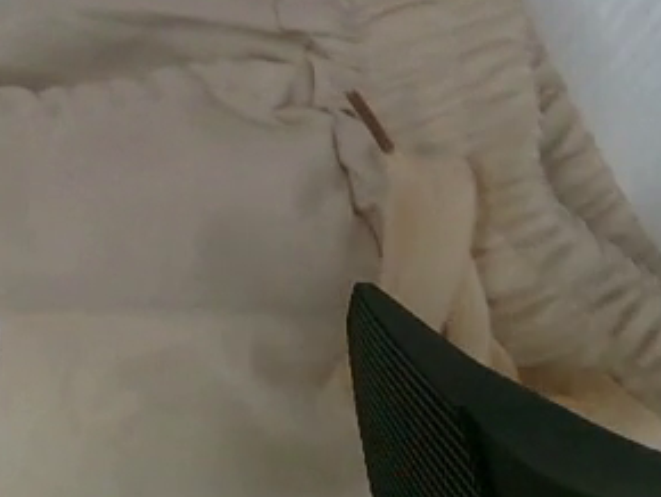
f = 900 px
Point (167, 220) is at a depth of 24.1 centimeters.
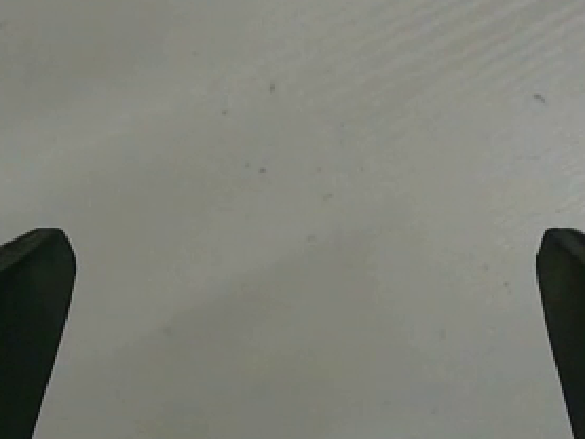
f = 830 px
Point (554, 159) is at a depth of 28.8 centimeters.
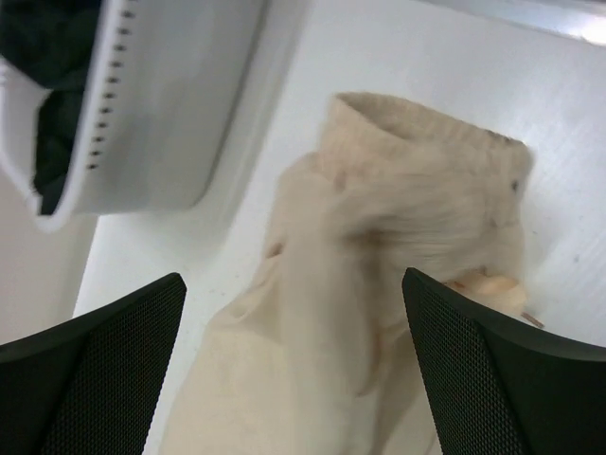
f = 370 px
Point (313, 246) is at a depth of 22.1 centimeters.
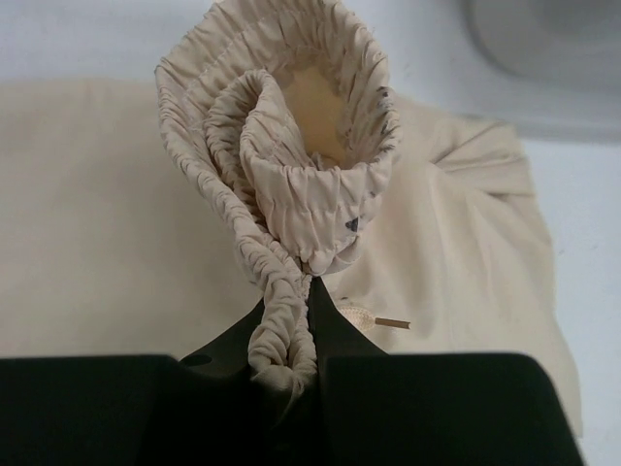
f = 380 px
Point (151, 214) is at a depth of 26.3 centimeters.
